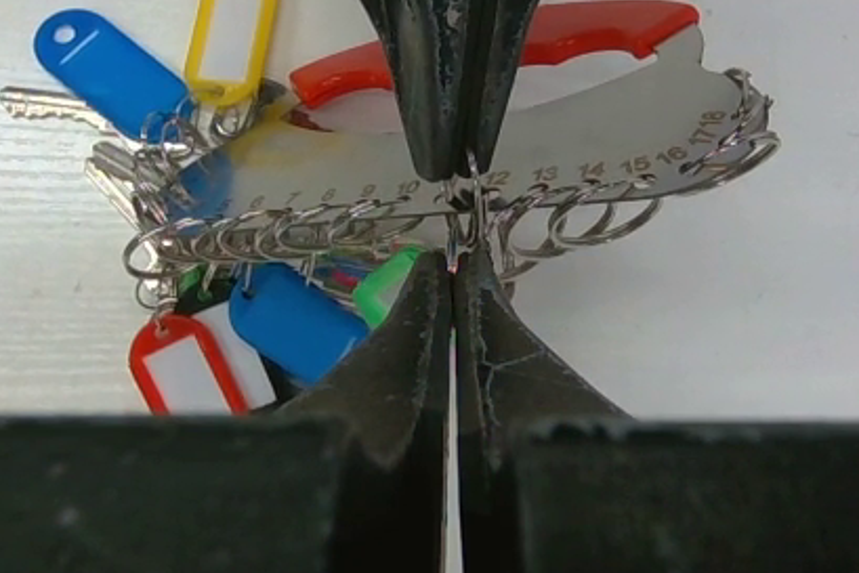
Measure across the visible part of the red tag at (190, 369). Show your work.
True span ≈ 2.2 cm
Opposite edges: (143, 392), (222, 355)
Span in the image = √((222 − 143)² + (392 − 355)²) = 87 px
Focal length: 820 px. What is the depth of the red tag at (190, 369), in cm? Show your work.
Distance = focal length × true span ÷ span in the image = 820 × 2.2 ÷ 87 = 20.7 cm
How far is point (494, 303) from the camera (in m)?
0.115
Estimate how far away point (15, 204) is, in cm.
21.7
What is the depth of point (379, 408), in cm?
7.9
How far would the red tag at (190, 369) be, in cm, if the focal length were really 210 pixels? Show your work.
Distance = focal length × true span ÷ span in the image = 210 × 2.2 ÷ 87 = 5.3 cm
